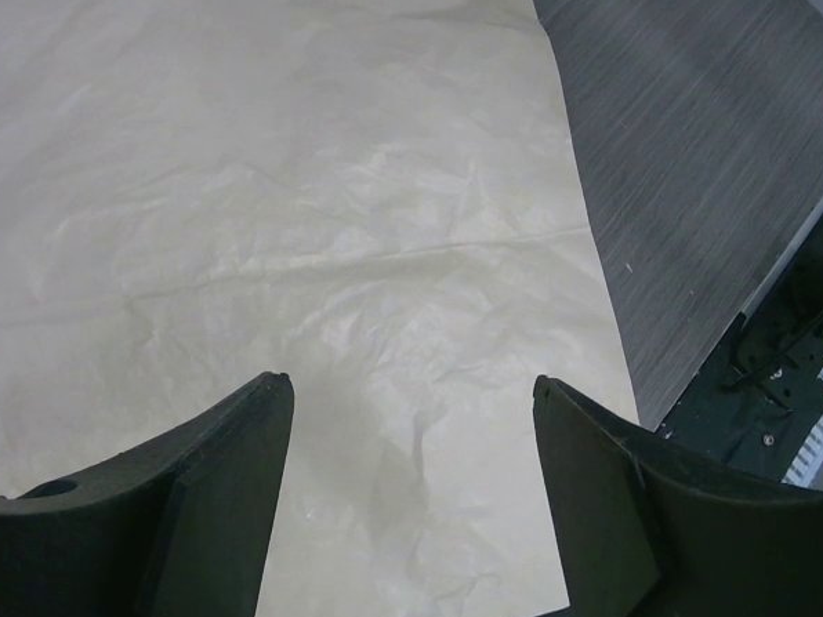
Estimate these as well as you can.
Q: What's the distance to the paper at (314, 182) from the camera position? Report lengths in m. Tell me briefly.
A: 0.393 m from the camera.
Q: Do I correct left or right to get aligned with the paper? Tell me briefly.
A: The paper? left.
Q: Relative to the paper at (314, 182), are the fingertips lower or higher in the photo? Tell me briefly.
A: The fingertips are lower in the photo.
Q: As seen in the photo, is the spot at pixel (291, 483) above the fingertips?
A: No.
